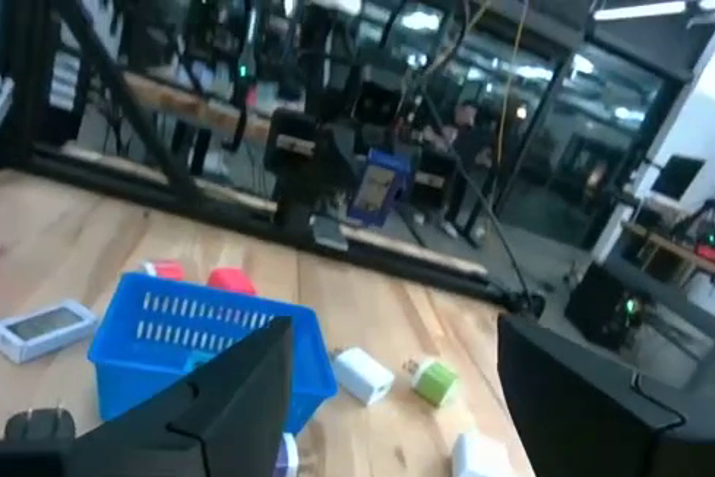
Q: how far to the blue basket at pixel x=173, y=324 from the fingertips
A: 31.4cm
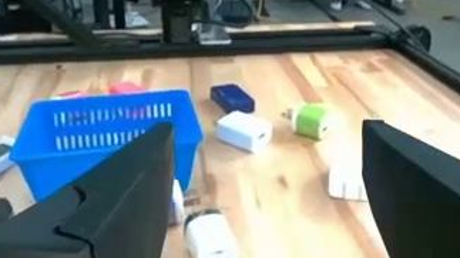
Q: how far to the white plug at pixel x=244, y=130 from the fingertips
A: 36.9cm
